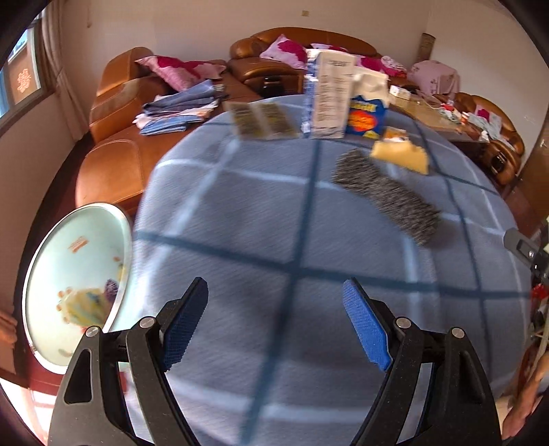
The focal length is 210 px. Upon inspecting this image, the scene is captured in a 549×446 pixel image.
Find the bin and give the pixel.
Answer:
[73,278]

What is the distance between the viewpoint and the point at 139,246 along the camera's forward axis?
160mm

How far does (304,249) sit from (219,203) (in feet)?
0.29

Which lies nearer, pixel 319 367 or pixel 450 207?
pixel 319 367

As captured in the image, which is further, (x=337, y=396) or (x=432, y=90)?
(x=432, y=90)

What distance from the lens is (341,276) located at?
15.6 cm

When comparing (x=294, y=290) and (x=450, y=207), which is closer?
(x=294, y=290)

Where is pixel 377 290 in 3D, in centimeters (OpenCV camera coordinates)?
(8.1, 5.1, 14.8)

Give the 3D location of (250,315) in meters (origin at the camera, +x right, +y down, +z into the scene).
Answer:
(-0.016, 0.059, 0.130)

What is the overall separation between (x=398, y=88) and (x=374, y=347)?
1670 millimetres

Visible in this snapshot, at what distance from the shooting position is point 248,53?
63.85 inches

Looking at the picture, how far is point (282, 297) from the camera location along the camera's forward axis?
0.14 m

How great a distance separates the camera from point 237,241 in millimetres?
169

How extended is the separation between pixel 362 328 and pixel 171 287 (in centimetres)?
12.5

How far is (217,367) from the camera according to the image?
104 millimetres

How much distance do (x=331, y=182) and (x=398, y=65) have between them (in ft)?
9.69

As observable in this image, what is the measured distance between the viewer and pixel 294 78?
1.49 metres

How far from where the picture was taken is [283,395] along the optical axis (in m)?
0.10
